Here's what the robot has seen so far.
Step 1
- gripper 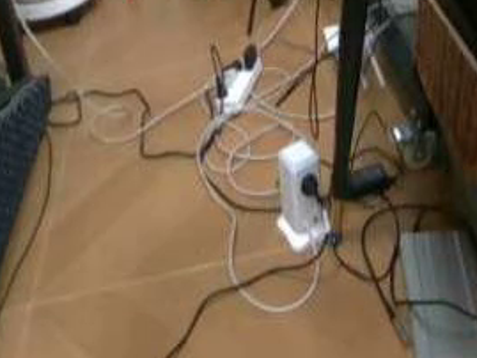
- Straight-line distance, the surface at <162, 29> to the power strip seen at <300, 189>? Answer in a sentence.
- Measured point to point, the surface at <162, 29> and the power strip seen at <300, 189> are 1.11 m apart.
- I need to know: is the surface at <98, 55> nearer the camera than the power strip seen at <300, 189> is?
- no
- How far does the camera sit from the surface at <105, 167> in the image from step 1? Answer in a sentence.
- From the lens, the surface at <105, 167> in the image from step 1 is about 1.62 m away.
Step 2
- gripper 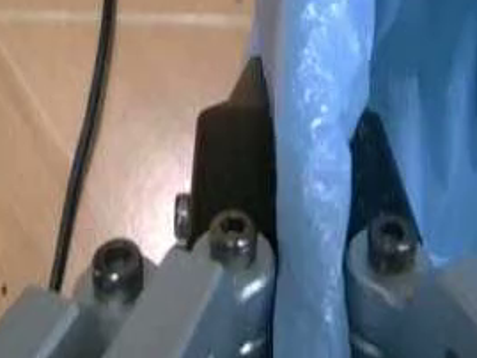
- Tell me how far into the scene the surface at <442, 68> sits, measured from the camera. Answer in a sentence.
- Seen from the camera, the surface at <442, 68> lies at a depth of 0.21 m.
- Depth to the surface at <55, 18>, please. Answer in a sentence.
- The z-distance from the camera to the surface at <55, 18> is 0.36 m.
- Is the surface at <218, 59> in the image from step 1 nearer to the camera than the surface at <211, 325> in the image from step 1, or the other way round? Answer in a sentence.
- Between the surface at <211, 325> in the image from step 1 and the surface at <218, 59> in the image from step 1, the one closer to the camera is the surface at <211, 325> in the image from step 1.
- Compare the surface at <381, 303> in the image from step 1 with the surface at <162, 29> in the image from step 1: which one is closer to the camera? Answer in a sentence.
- Measured from the camera, the closer of the surface at <381, 303> in the image from step 1 and the surface at <162, 29> in the image from step 1 is the surface at <381, 303> in the image from step 1.
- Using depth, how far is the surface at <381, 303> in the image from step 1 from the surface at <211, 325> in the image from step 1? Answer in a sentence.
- As the crow flies, the surface at <381, 303> in the image from step 1 to the surface at <211, 325> in the image from step 1 is 0.34 m.
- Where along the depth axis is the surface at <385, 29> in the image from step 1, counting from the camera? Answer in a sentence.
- The distance from the camera to the surface at <385, 29> in the image from step 1 is 1.60 m.
